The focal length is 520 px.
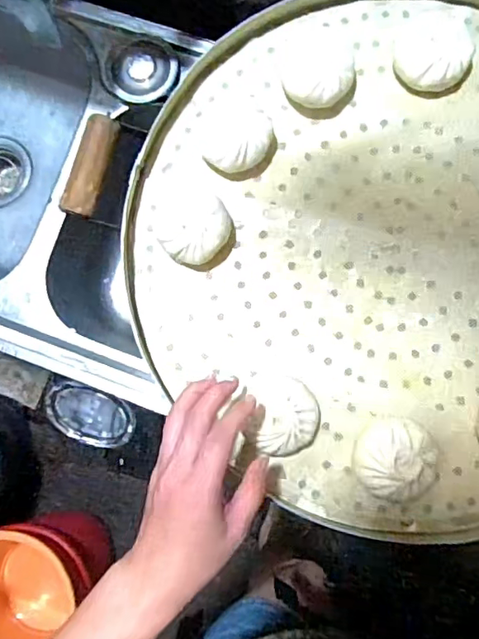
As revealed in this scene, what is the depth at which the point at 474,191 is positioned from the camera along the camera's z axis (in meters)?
0.480

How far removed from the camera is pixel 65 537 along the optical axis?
1365 millimetres

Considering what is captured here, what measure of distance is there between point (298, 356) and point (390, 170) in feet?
0.642

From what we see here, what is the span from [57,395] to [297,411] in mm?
1078

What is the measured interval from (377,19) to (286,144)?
15.1 centimetres

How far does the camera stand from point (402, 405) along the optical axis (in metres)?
0.477

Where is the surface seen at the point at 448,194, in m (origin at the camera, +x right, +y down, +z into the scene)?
(0.197, -0.118, 0.482)

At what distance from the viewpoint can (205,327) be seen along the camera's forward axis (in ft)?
1.603

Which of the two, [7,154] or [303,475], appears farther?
[7,154]

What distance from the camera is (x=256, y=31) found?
487 millimetres

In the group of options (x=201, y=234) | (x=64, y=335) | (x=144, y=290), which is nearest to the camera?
(x=201, y=234)

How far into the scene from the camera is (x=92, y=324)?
614 mm

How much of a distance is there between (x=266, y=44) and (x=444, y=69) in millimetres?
170

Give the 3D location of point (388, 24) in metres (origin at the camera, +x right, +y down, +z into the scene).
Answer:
(0.145, -0.286, 0.483)

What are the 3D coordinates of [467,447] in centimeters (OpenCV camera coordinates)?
(20.1, 11.2, 47.2)

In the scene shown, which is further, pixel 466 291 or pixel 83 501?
pixel 83 501

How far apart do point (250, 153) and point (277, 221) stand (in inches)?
2.79

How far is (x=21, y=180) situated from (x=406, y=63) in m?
0.624

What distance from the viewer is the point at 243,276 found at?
49.2cm

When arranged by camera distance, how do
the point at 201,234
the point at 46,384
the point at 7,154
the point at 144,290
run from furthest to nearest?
the point at 46,384
the point at 7,154
the point at 144,290
the point at 201,234

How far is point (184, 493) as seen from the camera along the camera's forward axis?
0.363 meters

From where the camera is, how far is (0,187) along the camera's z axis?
0.855m
